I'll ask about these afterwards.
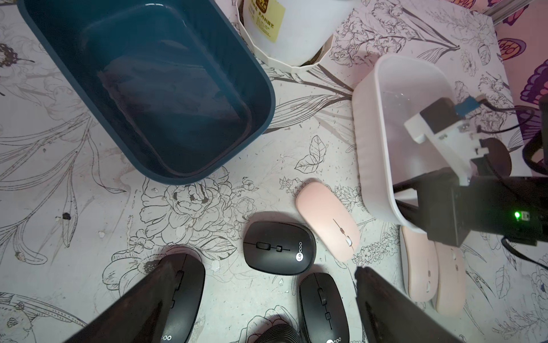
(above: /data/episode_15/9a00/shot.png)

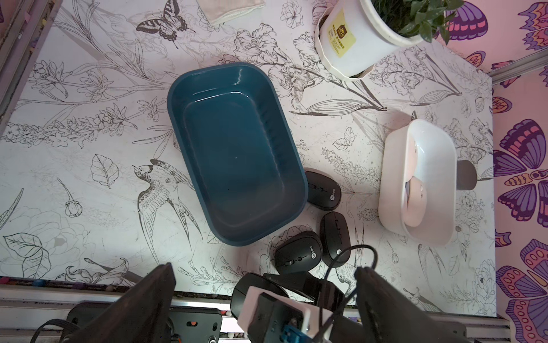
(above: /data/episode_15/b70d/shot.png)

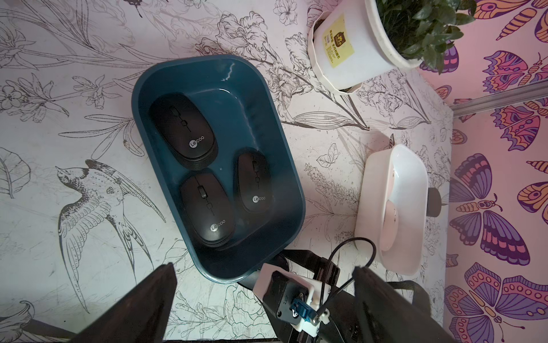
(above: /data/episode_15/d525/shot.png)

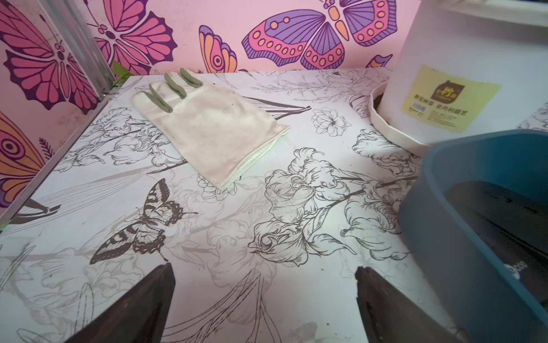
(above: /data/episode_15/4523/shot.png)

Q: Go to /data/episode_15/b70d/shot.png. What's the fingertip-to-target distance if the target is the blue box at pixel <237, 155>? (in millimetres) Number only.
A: 264
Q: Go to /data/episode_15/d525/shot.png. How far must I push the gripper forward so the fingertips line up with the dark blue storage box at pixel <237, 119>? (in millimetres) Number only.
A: 245
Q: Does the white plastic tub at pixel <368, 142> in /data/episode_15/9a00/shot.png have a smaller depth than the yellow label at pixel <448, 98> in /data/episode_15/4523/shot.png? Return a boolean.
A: false
